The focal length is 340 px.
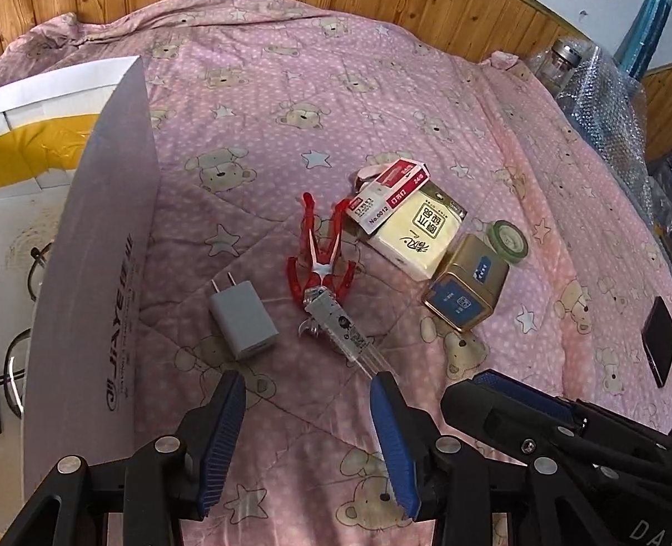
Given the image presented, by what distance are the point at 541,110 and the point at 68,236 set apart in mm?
766

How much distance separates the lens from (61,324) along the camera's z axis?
0.315 feet

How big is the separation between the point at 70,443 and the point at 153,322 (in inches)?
4.93

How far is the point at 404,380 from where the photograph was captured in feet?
0.752

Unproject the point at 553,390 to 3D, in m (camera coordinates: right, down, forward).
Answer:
(0.204, 0.103, 0.255)

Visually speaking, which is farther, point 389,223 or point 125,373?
point 389,223

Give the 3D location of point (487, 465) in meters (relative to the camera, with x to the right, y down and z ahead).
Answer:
(0.041, 0.049, 0.073)

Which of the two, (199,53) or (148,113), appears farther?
(199,53)

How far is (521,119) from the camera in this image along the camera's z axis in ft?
1.743

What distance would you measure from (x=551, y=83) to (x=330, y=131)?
58.7 cm

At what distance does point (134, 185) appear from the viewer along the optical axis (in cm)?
19.0

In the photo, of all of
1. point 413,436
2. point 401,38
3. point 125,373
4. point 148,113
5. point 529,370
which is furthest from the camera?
point 401,38

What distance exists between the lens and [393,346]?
0.789 feet

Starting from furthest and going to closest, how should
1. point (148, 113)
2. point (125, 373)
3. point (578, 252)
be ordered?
point (578, 252) > point (148, 113) > point (125, 373)

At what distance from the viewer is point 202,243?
0.244 m

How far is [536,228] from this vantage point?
0.359 meters

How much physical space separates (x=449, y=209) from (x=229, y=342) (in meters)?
0.201

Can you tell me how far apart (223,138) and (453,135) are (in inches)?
11.65

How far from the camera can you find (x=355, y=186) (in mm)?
315

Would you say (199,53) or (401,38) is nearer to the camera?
(199,53)

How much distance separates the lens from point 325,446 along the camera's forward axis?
193 millimetres

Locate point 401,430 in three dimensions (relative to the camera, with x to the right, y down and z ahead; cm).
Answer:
(1.9, 4.3, 8.6)

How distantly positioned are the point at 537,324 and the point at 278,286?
245 millimetres
